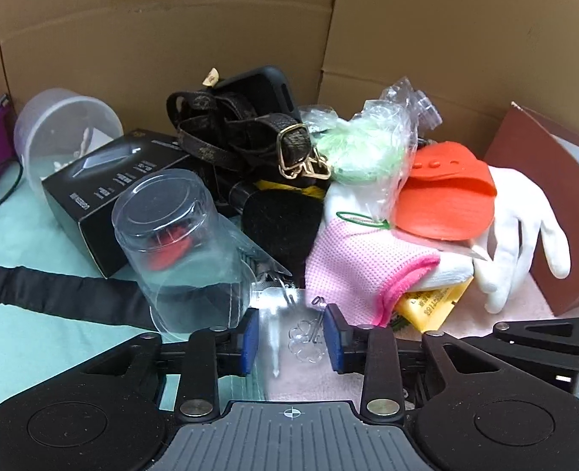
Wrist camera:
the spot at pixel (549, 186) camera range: 20.8 cm
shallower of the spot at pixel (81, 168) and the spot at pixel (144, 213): the spot at pixel (144, 213)
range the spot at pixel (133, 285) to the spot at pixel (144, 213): 8.6 cm
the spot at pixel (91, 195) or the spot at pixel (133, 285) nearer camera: the spot at pixel (91, 195)
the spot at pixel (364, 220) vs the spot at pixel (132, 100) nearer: the spot at pixel (364, 220)
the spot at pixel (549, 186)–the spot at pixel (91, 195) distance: 35.1 cm
